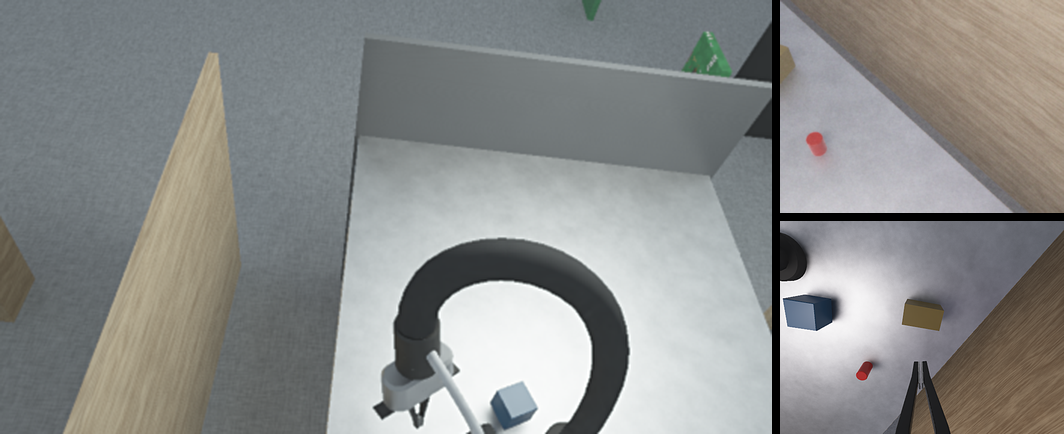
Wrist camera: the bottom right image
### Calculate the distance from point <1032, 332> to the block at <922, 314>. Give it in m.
about 0.577 m

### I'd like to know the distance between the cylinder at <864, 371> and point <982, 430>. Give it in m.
about 0.524 m

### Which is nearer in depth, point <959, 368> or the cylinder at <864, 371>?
the cylinder at <864, 371>

